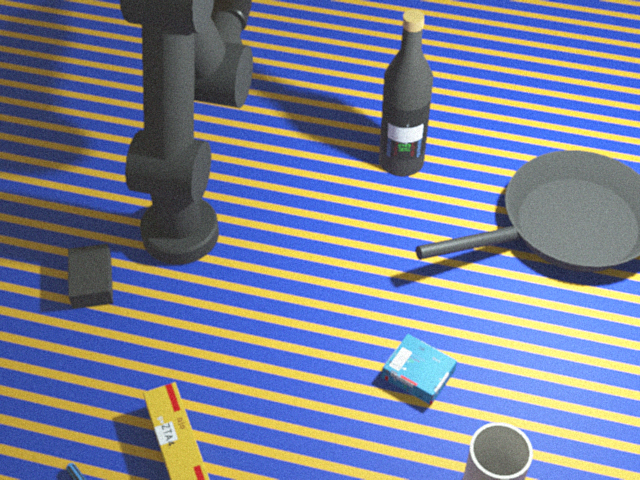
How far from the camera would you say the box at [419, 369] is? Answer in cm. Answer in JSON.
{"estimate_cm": 142}
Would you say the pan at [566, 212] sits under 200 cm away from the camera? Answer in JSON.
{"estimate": true}
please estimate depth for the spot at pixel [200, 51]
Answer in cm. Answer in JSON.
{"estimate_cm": 141}
